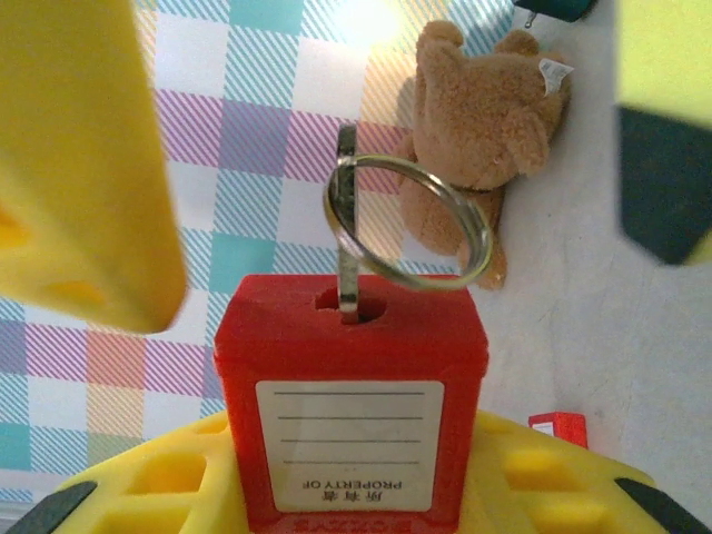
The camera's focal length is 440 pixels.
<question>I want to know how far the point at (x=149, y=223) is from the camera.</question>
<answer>around 6.4 centimeters</answer>
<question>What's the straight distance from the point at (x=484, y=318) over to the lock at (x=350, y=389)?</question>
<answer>around 44.0 centimeters</answer>
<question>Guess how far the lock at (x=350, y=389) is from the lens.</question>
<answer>around 6.1 centimeters</answer>
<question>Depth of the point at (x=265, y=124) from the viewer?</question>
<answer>around 56.7 centimeters</answer>
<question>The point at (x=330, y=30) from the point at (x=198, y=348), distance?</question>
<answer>around 47.6 centimeters</answer>
